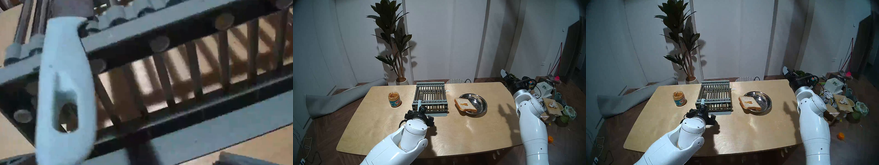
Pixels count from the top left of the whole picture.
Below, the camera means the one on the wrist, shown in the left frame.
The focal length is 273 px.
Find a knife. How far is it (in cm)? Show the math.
Location: (64, 91)
Edges: (39, 73), (92, 77)
Apparent size = √((92 − 39)² + (77 − 73)²) = 53 px
True size ≈ 2.0 cm
Distance from the camera = focal length × true size / apparent size = 273 × 2.0 / 53 = 10.3 cm
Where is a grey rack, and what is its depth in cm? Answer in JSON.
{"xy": [188, 7], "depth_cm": 13.2}
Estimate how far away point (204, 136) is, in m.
0.181
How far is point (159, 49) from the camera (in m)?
0.138
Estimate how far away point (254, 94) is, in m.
0.183
